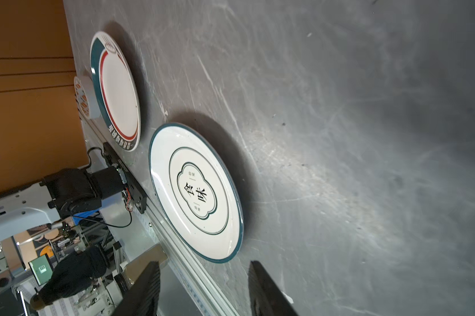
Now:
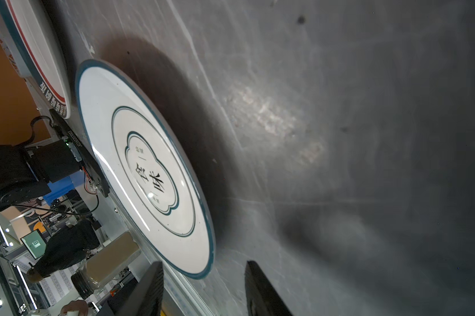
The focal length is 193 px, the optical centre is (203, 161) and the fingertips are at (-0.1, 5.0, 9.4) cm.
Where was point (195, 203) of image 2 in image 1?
[230, 206]
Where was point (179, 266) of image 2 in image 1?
[209, 256]
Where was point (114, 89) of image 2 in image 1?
[180, 138]
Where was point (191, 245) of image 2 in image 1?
[221, 239]
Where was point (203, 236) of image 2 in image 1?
[234, 230]
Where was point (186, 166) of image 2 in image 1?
[230, 181]
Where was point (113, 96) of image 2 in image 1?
[178, 141]
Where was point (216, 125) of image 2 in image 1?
[246, 161]
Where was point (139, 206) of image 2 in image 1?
[181, 215]
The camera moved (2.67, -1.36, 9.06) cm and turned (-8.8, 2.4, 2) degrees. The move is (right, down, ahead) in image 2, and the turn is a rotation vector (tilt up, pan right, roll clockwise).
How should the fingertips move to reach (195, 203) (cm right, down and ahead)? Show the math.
In image 1: (230, 206)
Lens distortion: small, but non-square pixels can throw off triangulation
Depth ≈ 12.0 cm
Right of the camera = (x - centre x) × depth / focal length = (195 - 203) × 12.0 / 193 = -0.5 cm
Down from the camera = (y - centre y) × depth / focal length = (203 - 161) × 12.0 / 193 = 2.6 cm
Offset = (right, down, depth) - fingertips = (-0.5, 2.6, 12.0) - (-0.1, 5.0, 9.4) = (-0.4, -2.4, 2.6) cm
Between the fingers? no
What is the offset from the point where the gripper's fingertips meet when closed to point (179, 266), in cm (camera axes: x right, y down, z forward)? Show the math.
In image 1: (209, 256)
Lens distortion: small
Corrected for the turn = (209, 256) rotated by (8.8, -2.4, -2) degrees = (203, 221)
Parallax in y = 221 - 266 = -45 px
Pixels from centre = 221 - 161 = 60 px
Depth = (focal length × move down - pixels from centre × move ahead) / parallax = (193 × (-1.36) - 60 × 9.06) / (-45) = (-262.48 - 543.6) / (-45) = -806.08 / (-45) = 17.9 cm
Right of the camera ≈ -2.2 cm
Down from the camera ≈ 9.2 cm
Offset = (right, down, depth) - fingertips = (-2.2, 9.2, 17.9) - (-0.1, 5.0, 9.4) = (-2.1, 4.2, 8.5) cm
Between the fingers? no
